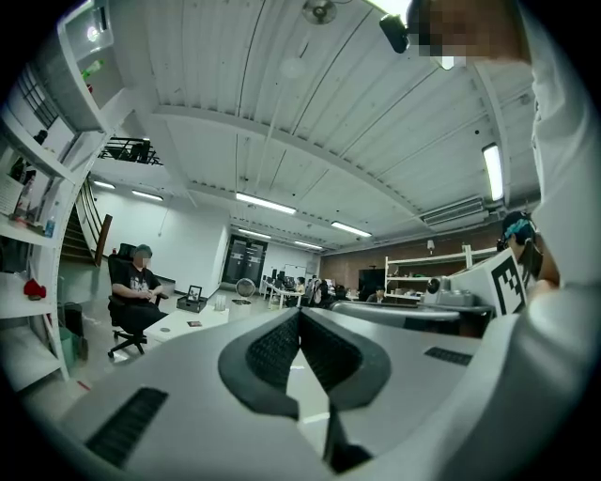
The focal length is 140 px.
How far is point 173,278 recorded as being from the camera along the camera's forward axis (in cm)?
326.1

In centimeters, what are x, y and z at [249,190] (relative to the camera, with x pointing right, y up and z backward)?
(-114.5, 115.0, -302.2)

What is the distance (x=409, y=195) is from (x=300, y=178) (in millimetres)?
2144

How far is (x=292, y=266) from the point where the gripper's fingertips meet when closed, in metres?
5.352

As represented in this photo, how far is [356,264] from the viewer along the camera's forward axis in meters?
5.010

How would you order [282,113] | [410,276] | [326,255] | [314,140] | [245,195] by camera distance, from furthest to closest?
[326,255] → [410,276] → [245,195] → [314,140] → [282,113]

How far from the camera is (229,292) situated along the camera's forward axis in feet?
17.007

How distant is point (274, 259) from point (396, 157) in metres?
4.612

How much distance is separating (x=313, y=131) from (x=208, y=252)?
4084mm

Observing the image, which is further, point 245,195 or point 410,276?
point 410,276

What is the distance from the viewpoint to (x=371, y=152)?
1638mm

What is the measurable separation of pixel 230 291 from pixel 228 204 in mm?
3571

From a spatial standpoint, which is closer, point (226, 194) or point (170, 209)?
point (226, 194)

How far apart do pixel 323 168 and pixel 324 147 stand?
43.2cm

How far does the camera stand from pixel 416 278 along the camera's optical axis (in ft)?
8.633

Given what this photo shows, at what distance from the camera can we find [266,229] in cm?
524.9

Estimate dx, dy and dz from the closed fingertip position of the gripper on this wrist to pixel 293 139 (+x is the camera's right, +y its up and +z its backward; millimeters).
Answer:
(-88, 1331, -1456)

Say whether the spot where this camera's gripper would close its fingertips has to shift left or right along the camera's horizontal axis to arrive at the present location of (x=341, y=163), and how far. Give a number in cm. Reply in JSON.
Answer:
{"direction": "right", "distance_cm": 57.5}

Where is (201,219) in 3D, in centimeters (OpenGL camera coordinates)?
(-304.5, 66.5, -386.5)

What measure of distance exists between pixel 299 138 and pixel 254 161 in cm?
92.7

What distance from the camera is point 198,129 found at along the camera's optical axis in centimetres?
147.8

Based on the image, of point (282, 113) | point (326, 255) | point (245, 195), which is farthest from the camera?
point (326, 255)

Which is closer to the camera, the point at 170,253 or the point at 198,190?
the point at 198,190

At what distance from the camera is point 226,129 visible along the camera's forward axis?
1.335 metres

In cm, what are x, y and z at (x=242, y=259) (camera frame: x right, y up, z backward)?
(-220.1, -73.4, -523.4)

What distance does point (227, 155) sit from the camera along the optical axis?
2.030 metres

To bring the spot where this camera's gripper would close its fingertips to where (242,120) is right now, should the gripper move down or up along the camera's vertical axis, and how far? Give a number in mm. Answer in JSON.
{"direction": "up", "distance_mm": 1512}
